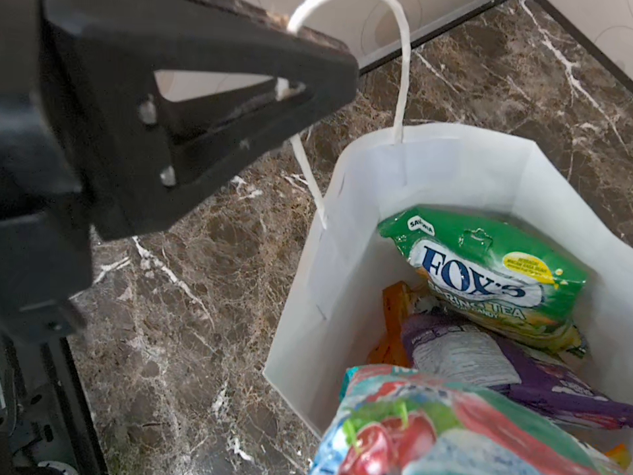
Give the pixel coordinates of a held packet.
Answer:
(495, 468)

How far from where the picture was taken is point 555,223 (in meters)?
0.225

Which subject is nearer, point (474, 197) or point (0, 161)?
point (0, 161)

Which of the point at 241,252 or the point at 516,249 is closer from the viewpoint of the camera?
the point at 516,249

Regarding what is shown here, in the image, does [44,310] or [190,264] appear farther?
[190,264]

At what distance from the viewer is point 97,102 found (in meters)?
0.114

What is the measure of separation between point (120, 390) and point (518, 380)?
1.293 feet

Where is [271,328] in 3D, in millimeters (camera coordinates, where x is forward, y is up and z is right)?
(476, -88, -40)

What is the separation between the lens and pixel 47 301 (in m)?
0.118

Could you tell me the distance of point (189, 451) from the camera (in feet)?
1.458

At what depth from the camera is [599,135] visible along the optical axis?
1.605ft

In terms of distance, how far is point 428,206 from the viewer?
270 millimetres

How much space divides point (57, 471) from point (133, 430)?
60 mm

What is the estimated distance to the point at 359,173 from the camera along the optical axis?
234 millimetres

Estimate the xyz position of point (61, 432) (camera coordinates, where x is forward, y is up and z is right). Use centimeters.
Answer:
(46.7, -16.9, -22.6)

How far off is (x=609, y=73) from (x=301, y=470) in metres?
0.578

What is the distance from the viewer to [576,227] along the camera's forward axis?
0.212 meters

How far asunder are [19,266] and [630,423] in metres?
0.282
